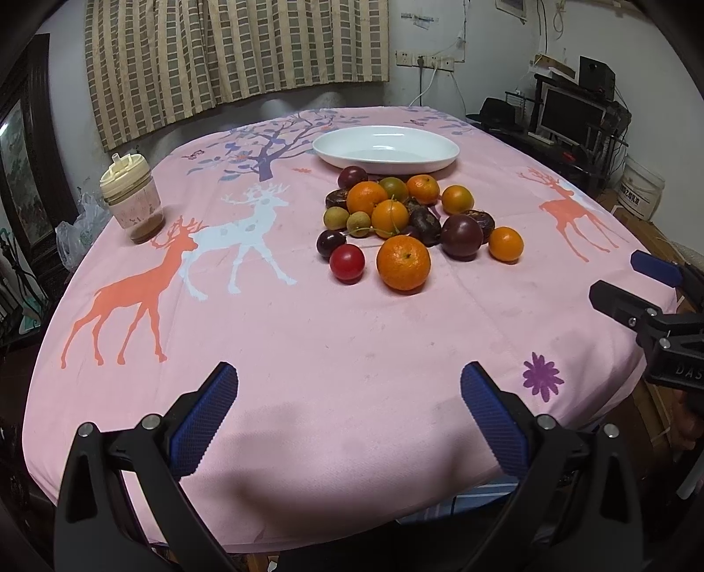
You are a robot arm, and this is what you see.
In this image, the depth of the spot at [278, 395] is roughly 15.9 centimetres.
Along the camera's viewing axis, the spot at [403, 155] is 44.1 centimetres out.
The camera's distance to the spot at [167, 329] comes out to 19.9 centimetres.
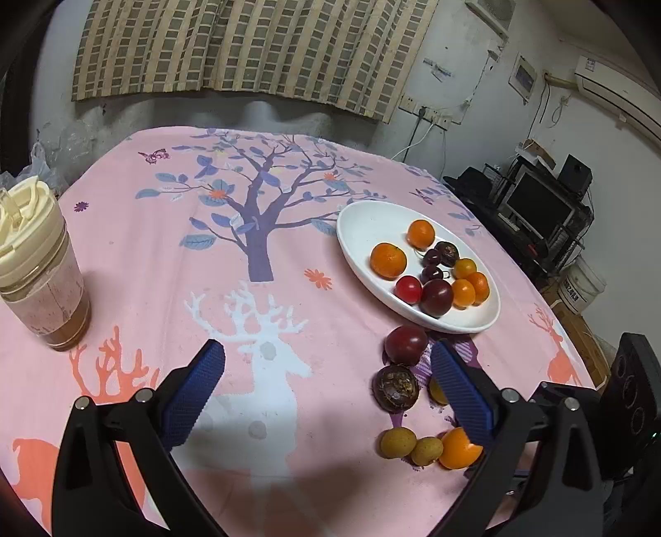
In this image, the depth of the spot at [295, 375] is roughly 18.7 centimetres.
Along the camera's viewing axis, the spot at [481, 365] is 24.4 centimetres out.
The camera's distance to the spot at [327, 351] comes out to 21.1 centimetres.
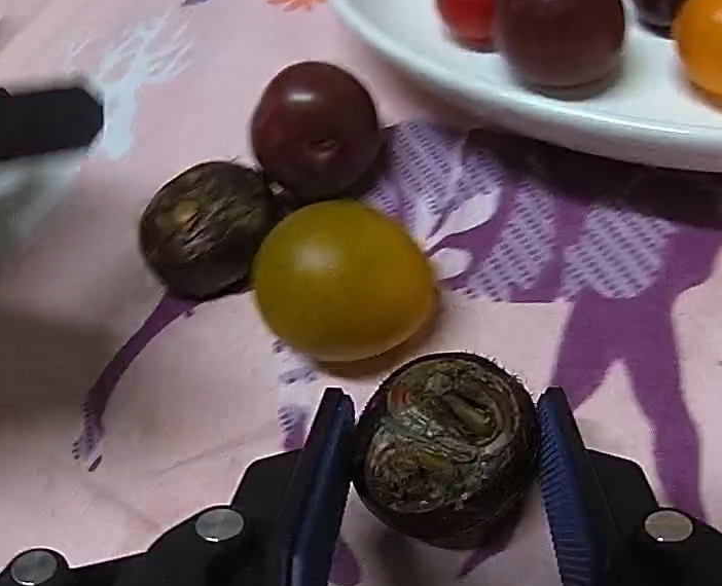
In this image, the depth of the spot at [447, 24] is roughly 19.3 centimetres.
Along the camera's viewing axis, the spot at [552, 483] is 10.0 centimetres out.
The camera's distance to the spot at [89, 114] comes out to 14.0 centimetres.
